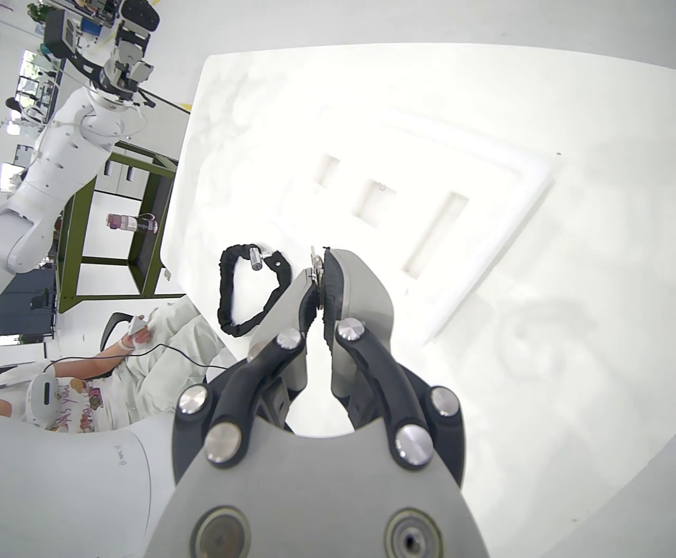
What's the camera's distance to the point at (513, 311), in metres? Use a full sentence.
In this image, the depth of the point at (513, 311) is roughly 0.244 metres.

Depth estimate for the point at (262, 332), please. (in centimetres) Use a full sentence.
Measured from the camera, the point at (262, 332) is 9.4 centimetres away.

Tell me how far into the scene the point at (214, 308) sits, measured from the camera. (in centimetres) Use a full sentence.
From the viewpoint of this photo, the point at (214, 308) is 58.8 centimetres away.

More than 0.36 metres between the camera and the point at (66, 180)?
Yes.

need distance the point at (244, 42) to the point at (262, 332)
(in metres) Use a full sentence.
The 3D distance between the point at (244, 42) and the point at (262, 332) comes to 2.260 metres.

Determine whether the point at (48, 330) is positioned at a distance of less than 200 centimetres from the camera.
No.

